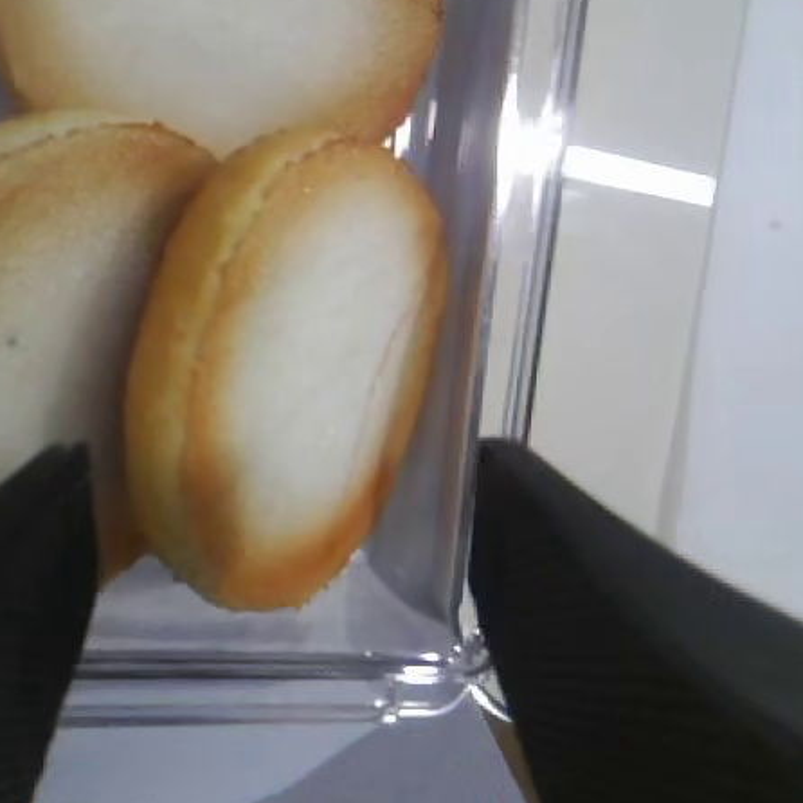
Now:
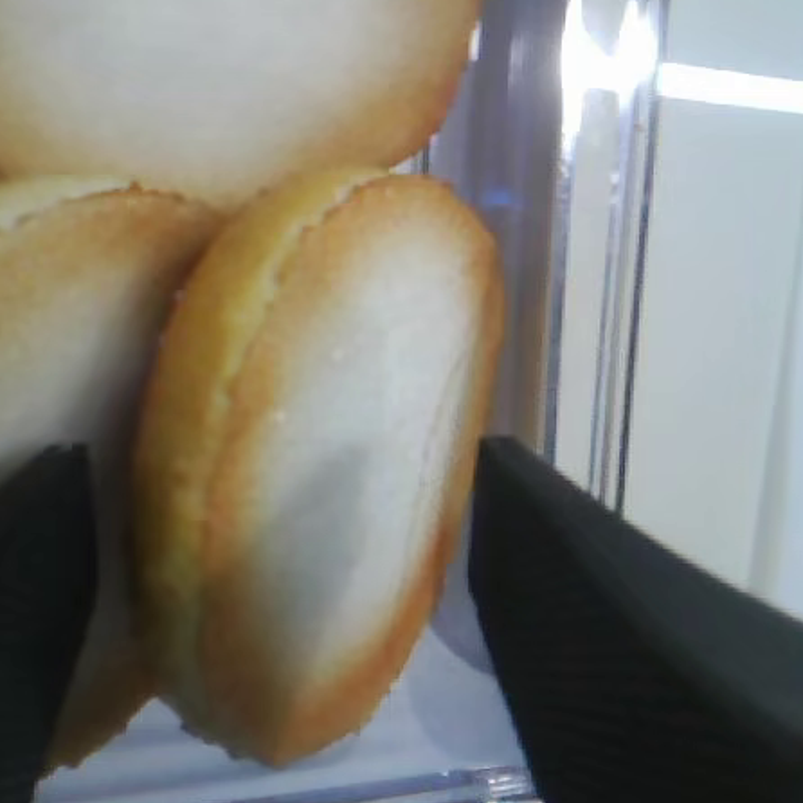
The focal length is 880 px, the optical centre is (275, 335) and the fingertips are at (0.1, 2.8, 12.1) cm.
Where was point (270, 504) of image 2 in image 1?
[243, 375]
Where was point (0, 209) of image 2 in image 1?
[55, 123]
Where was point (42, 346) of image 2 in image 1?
[76, 237]
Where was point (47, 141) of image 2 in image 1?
[87, 95]
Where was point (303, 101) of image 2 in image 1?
[292, 91]
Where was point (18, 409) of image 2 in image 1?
[53, 283]
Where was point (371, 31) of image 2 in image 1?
[352, 39]
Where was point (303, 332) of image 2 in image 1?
[280, 243]
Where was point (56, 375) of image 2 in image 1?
[83, 262]
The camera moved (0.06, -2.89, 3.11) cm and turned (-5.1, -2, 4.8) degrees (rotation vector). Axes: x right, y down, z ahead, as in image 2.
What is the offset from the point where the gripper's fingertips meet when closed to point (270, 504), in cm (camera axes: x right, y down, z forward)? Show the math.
In image 1: (243, 375)
Lens distortion: small
Corrected for the turn = (243, 375) rotated by (5.1, 2, -4.8) degrees = (274, 298)
Parallax in y = 298 - 504 = -206 px
Pixels from centre = 298 - 335 = -37 px
Depth = (focal length * move down - pixels from centre * move ahead) / parallax = (880 * (-2.89) - (-37) * 3.11) / (-206) = (-2543.2 - (-115.07)) / (-206) = -2428.13 / (-206) = 11.8 cm
Right of the camera = (x - centre x) * depth / focal length = (270 - 275) * 11.8 / 880 = -0.1 cm
Down from the camera = (y - centre y) * depth / focal length = (504 - 335) * 11.8 / 880 = 2.3 cm
Offset = (right, down, depth) - fingertips = (-0.1, 2.3, 11.8) - (0.1, 2.8, 12.1) = (-0.2, -0.5, -0.3) cm
Would closing now pinch that exact spot? yes
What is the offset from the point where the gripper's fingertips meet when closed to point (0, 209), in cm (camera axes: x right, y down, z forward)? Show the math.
In image 1: (55, 123)
Lens distortion: small
Corrected for the turn = (55, 123) rotated by (5.1, 2, -4.8) degrees = (62, 59)
Parallax in y = 59 - 209 = -150 px
Pixels from centre = 59 - 335 = -276 px
Depth = (focal length * move down - pixels from centre * move ahead) / parallax = (880 * (-2.89) - (-276) * 3.11) / (-150) = (-2543.2 - (-858.36)) / (-150) = -1684.84 / (-150) = 11.2 cm
Right of the camera = (x - centre x) * depth / focal length = (0 - 275) * 11.2 / 880 = -3.5 cm
Down from the camera = (y - centre y) * depth / focal length = (209 - 335) * 11.2 / 880 = -1.6 cm
Offset = (right, down, depth) - fingertips = (-3.5, -1.6, 11.2) - (0.1, 2.8, 12.1) = (-3.6, -4.4, -0.9) cm
Would closing now pinch that exact spot? no
